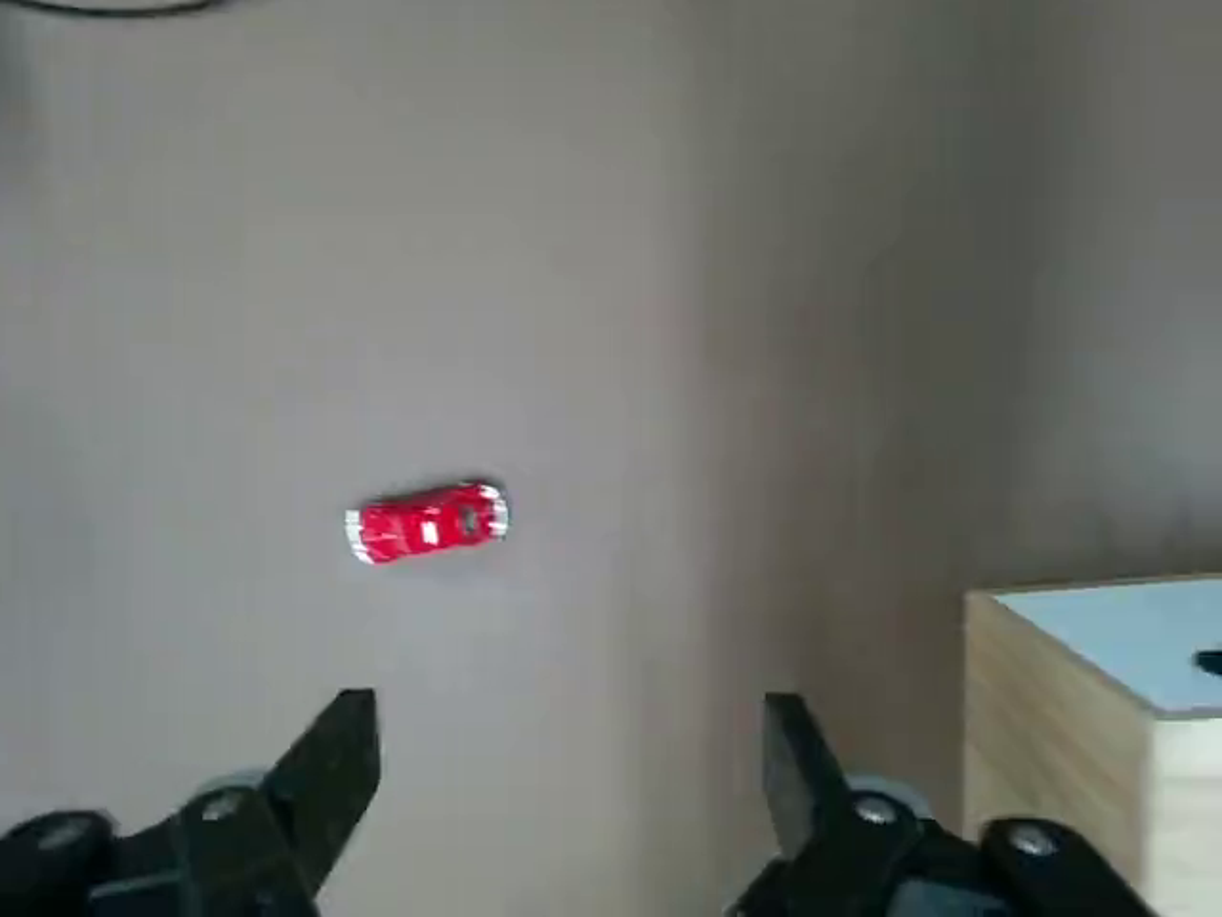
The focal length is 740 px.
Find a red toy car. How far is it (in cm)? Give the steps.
Position in the image: (464, 514)
Edges: (350, 541), (506, 505)
Apparent span = √((506 − 350)² + (541 − 505)²) = 160 px
Actual span ≈ 12.2 cm
Depth = focal length × actual span / apparent span = 740 × 12.2 / 160 = 56.4 cm
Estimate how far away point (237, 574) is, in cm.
58.0
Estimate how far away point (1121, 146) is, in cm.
52.4
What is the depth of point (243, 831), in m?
0.10
